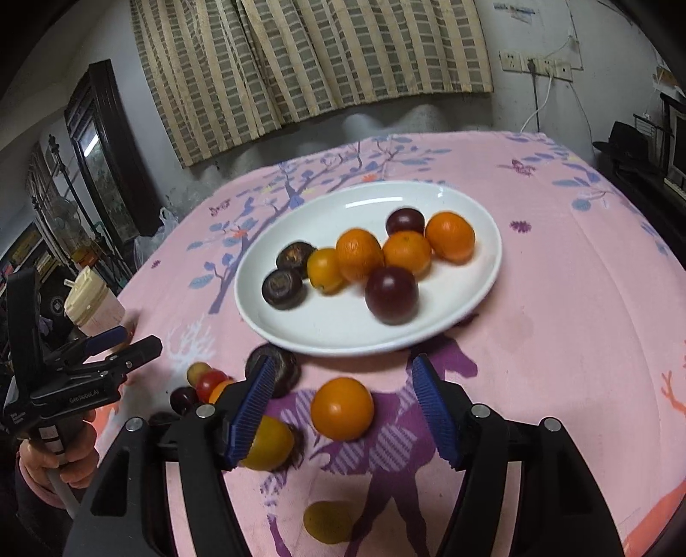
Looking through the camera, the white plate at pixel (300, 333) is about 0.210m away.
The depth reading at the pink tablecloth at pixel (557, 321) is 0.150m.
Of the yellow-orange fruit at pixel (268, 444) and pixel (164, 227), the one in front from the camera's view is the yellow-orange fruit at pixel (268, 444).
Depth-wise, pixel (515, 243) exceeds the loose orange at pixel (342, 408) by 0.087m.
